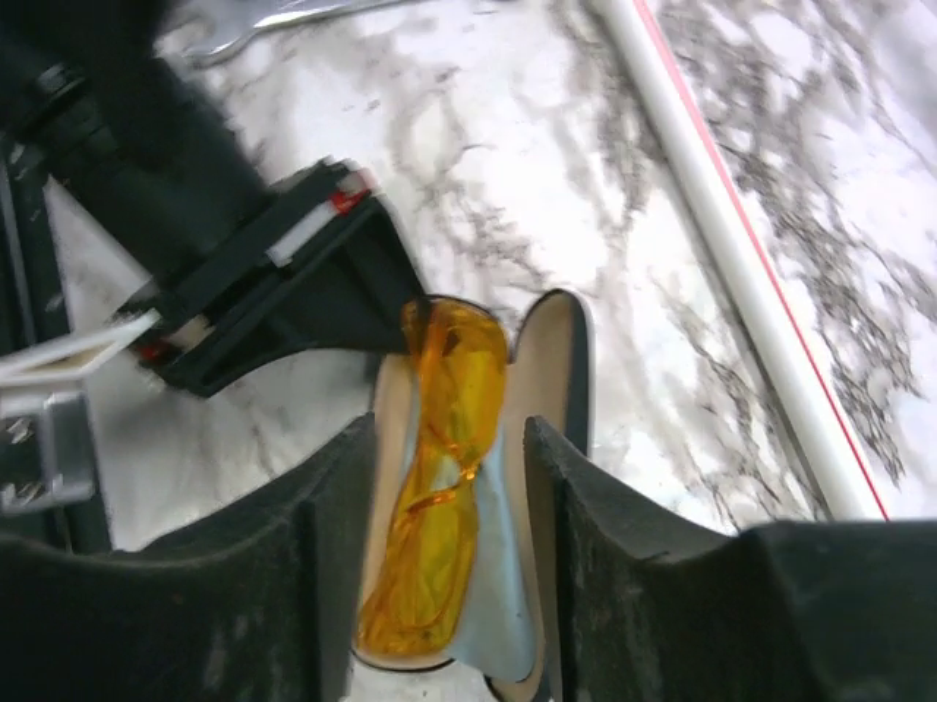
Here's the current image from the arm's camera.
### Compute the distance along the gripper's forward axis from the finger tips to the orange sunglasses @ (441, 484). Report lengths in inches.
1.3 inches.

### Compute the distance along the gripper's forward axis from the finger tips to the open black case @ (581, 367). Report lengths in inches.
2.2 inches.

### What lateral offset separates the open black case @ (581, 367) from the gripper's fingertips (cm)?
Right by 4.8 centimetres.

